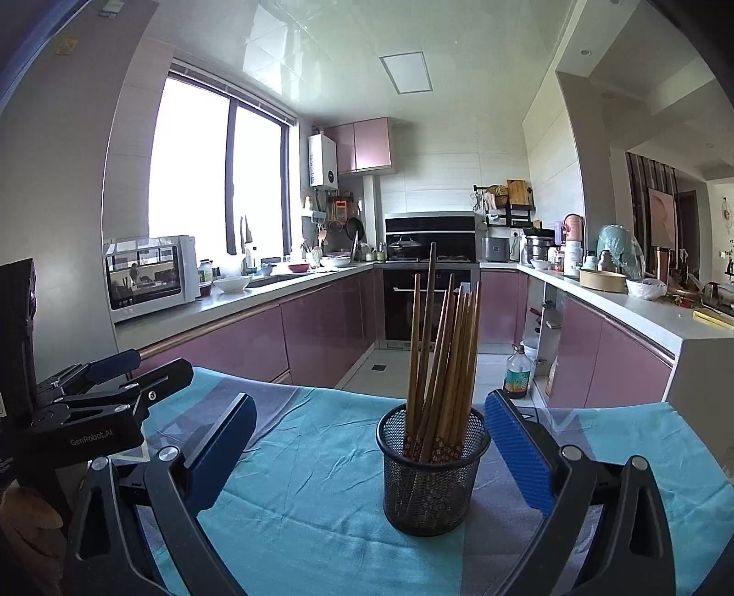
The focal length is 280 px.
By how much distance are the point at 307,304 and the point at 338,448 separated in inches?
44.91

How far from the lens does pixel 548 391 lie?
130.8cm

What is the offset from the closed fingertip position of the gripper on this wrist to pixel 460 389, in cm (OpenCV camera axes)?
(7.7, 2.5, 9.6)

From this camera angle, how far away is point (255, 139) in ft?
5.807

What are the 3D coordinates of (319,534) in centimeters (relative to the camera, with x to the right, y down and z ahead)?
(-4.3, 19.0, 19.0)

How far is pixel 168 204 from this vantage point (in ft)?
3.760

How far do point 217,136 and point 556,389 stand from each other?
249.3cm

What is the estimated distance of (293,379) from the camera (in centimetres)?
127.1

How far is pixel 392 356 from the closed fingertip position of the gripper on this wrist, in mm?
2319

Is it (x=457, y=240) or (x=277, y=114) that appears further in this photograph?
(x=457, y=240)

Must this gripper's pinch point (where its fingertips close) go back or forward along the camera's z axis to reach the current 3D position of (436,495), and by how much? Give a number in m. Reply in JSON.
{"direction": "forward", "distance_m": 0.042}

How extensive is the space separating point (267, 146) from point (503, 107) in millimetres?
2144

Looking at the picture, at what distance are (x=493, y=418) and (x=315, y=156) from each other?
2.680m

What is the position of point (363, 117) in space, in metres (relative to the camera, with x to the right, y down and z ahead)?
(-0.058, -1.952, 2.253)

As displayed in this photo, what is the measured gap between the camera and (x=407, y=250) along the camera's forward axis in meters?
2.438

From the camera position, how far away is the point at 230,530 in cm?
17.9

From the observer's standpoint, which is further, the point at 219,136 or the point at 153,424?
the point at 219,136

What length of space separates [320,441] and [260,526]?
143 mm

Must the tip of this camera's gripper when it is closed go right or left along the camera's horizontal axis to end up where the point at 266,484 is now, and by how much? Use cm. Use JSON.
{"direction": "left", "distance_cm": 11.1}

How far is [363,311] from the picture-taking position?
2.260 m

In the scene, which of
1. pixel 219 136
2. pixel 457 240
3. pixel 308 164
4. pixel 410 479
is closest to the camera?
pixel 410 479

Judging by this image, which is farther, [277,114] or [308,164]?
[308,164]

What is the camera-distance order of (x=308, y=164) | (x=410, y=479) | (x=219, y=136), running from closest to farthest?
(x=410, y=479) → (x=219, y=136) → (x=308, y=164)

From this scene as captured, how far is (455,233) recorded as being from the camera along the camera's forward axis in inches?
98.75

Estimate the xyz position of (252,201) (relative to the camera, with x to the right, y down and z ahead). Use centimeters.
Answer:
(-88.3, -87.5, 188.3)

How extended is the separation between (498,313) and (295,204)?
1.974m

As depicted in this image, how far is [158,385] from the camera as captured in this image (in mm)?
132
